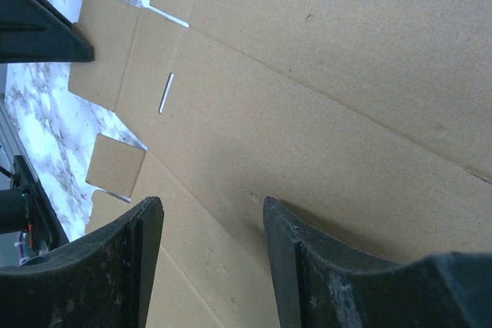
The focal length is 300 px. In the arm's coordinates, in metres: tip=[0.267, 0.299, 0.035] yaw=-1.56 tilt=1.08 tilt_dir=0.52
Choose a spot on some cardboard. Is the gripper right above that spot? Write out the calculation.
Cardboard: at (334, 102)
Where the gripper would land: (242, 199)
Gap right in the picture ≈ 0.054 m
Gap up in the picture ≈ 0.045 m
Picture right, in the arm's axes = (cos(yaw), sin(yaw)) = (cos(-1.56), sin(-1.56)) = (0.011, -1.000)
Picture up, in the arm's axes = (-sin(yaw), cos(yaw)) = (1.000, 0.011)
Move = gap right × picture right + gap up × picture up = 0.054 × (0.011, -1.000) + 0.045 × (1.000, 0.011) = (0.046, -0.054) m
New position = tip + move = (0.267, 0.299) + (0.046, -0.054) = (0.313, 0.245) m
Distance to move = √(0.046² + (-0.054)²) = 0.071 m
Lined up (within 0.02 m)? 0.071 ≥ 0.02, so no
